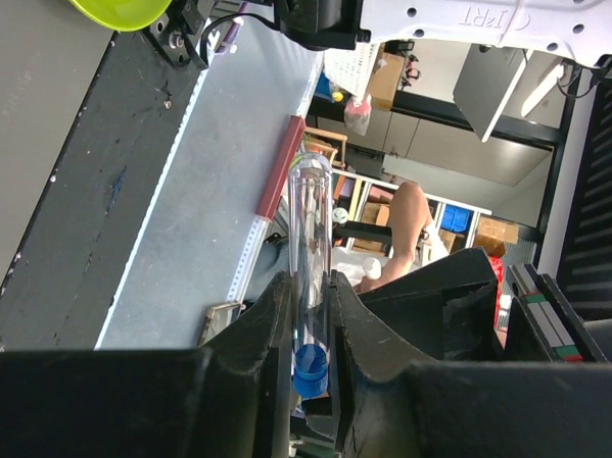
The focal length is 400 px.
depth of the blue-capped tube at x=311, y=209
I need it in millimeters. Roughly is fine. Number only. 110
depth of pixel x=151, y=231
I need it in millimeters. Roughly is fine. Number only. 392
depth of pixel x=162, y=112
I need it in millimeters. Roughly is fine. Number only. 353
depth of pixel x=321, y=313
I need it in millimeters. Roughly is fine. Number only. 125
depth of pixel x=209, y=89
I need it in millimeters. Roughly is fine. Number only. 426
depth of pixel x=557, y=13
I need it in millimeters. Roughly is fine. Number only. 277
